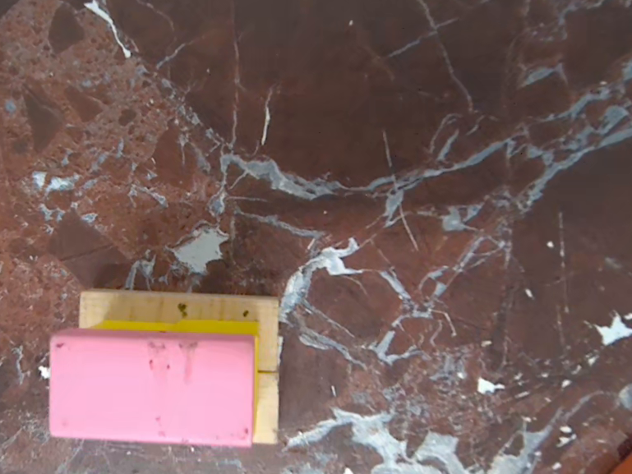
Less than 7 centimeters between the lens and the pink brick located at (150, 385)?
no
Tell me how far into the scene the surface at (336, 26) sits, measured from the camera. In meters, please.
0.22
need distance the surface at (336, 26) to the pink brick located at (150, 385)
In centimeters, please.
14
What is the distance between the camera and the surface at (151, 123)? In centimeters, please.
21
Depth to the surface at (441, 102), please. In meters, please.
0.22
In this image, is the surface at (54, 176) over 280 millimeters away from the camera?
no
